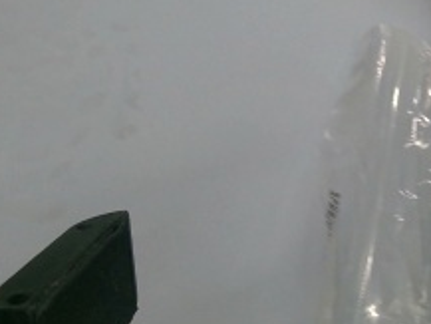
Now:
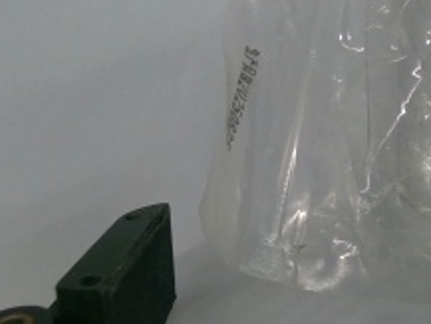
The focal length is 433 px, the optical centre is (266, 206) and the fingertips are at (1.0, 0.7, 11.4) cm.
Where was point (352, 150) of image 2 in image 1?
[411, 270]
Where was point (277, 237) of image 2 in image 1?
out of view
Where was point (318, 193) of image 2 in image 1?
[387, 301]
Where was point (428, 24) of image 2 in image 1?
out of view
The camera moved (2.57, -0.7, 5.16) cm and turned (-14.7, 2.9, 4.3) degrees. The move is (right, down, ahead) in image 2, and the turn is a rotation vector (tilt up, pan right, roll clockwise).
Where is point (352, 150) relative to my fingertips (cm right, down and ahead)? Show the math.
In image 1: (411, 270)
Lens distortion: small
With the camera's turn undone = (411, 270) rotated by (14.7, -2.9, -4.3) degrees = (387, 148)
Disparity in x = 387 - 352 = 35 px
Pixels from centre = 387 - 266 = 121 px
Depth = (focal length · move right - pixels from centre · move ahead) / disparity = (433 · 2.57 - 121 · 5.16) / 35 = (1112.81 - 624.36) / 35 = 488.45 / 35 = 14.0 cm
Right of the camera = (x - centre x) · depth / focal length = (352 - 266) · 14.0 / 433 = 2.8 cm
Down from the camera = (y - centre y) · depth / focal length = (150 - 206) · 14.0 / 433 = -1.8 cm
Offset = (right, down, depth) - fingertips = (2.8, -1.8, 14.0) - (1.0, 0.7, 11.4) = (1.8, -2.5, 2.6) cm
Would the fingertips close on that exact spot? no
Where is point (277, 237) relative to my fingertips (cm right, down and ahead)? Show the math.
In image 1: out of view, so can't triangulate
Depth ≈ 12.6 cm
Right of the camera = (x - centre x) · depth / focal length = (277 - 266) · 12.6 / 433 = 0.3 cm
Down from the camera = (y - centre y) · depth / focal length = (237 - 206) · 12.6 / 433 = 0.9 cm
Offset = (right, down, depth) - fingertips = (0.3, 0.9, 12.6) - (1.0, 0.7, 11.4) = (-0.7, 0.2, 1.2) cm
Would the fingertips close on that exact spot? maybe
